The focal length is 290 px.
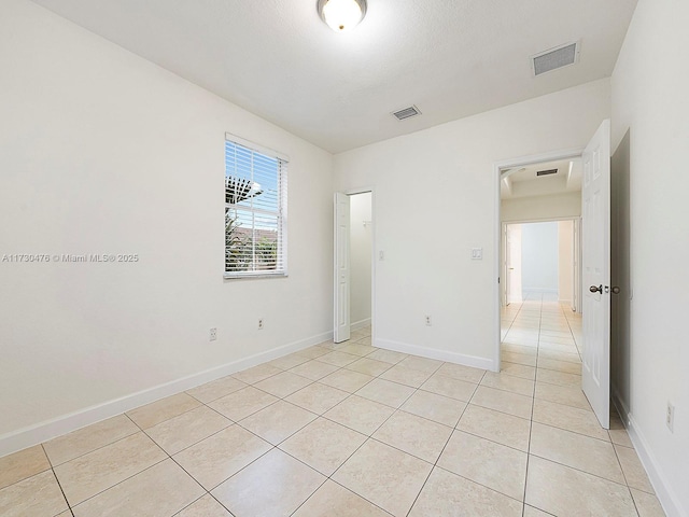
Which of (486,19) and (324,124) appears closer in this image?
(486,19)

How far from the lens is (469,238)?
10.3 feet

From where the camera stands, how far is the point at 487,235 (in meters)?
3.04

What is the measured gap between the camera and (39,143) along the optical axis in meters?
1.83

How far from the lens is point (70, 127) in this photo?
76.6 inches

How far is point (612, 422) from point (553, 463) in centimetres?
80

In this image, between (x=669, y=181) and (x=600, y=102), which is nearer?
(x=669, y=181)

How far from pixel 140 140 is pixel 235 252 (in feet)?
4.13

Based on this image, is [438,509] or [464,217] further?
[464,217]

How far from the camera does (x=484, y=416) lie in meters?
2.11

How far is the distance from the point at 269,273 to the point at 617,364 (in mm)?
3289

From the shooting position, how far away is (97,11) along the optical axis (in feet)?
6.10

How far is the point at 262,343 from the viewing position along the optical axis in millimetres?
3260

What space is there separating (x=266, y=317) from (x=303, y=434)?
1.62 m

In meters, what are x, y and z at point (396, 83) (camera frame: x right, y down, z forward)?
(0.47, -1.56, 2.58)

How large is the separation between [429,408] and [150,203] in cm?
275

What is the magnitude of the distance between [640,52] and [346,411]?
118 inches

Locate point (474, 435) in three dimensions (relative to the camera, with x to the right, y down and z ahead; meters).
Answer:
(0.84, 1.15, 1.88)

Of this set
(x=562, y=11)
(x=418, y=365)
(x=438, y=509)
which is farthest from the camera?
(x=418, y=365)

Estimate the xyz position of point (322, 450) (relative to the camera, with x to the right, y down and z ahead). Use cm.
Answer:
(-13, 115, 173)

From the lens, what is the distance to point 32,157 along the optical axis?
180 cm

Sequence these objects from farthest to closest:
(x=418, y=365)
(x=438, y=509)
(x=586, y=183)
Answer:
(x=418, y=365)
(x=586, y=183)
(x=438, y=509)

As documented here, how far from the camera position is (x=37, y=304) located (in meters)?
1.82
